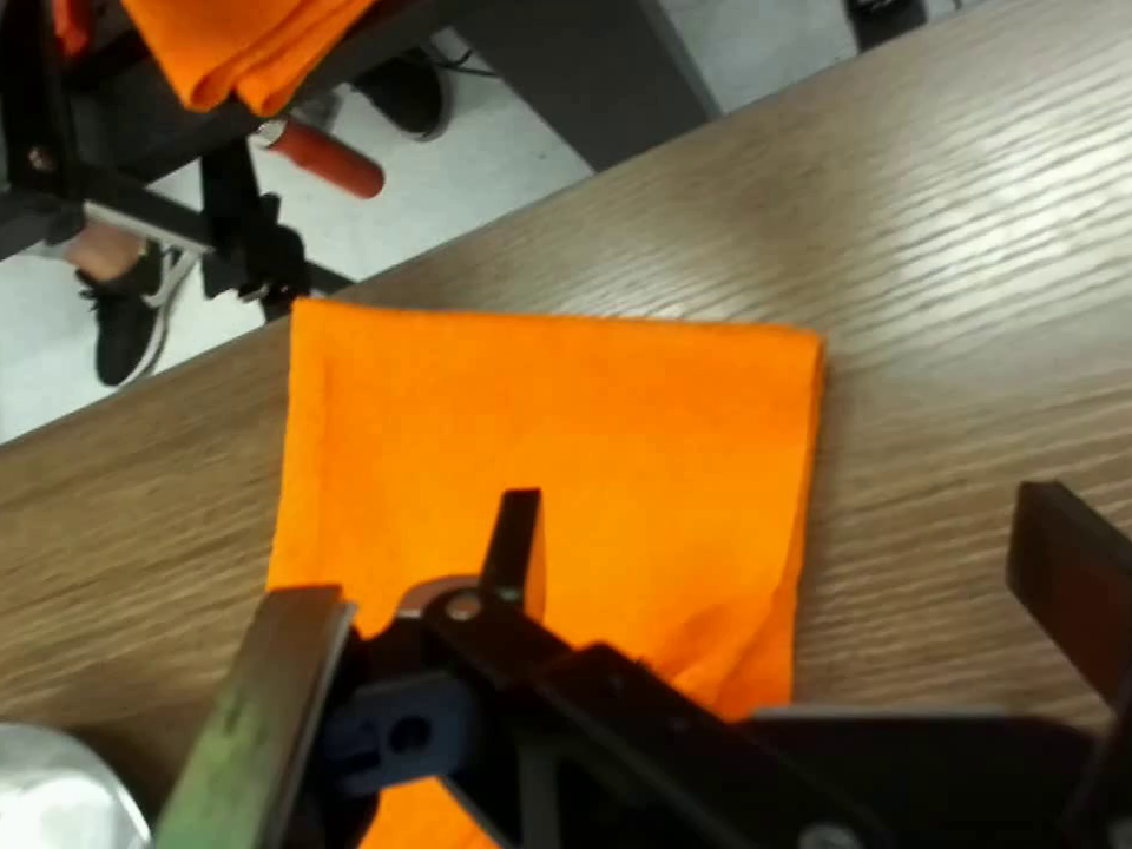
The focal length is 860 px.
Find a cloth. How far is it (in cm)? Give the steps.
Position in the image: (645, 416)
Edge pixels: (284, 477), (804, 526)
Apparent size = √((804 − 284)² + (526 − 477)²) = 522 px
Physical size ≈ 14.5 cm
Distance from the camera = focal length × physical size / apparent size = 860 × 14.5 / 522 = 23.9 cm
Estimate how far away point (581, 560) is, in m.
0.23
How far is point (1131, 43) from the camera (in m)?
0.20
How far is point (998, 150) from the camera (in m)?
0.21
